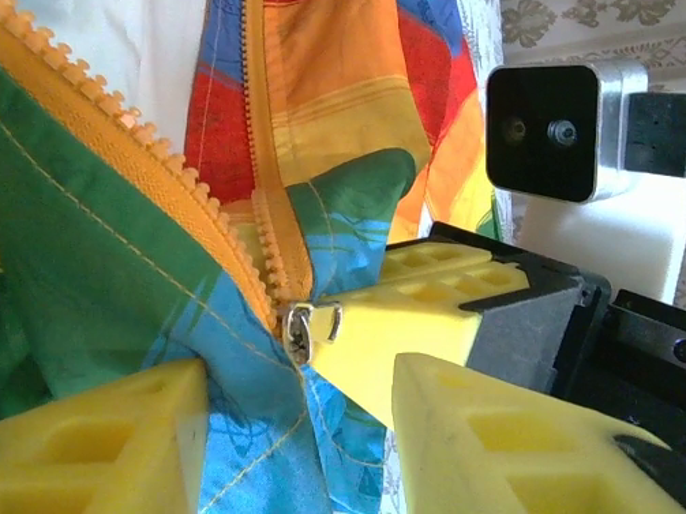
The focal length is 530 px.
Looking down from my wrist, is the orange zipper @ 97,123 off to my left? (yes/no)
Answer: yes
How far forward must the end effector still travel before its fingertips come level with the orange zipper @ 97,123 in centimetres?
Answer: 0.8
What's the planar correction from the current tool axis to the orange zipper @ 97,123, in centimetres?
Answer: left 3.2, then up 4.5
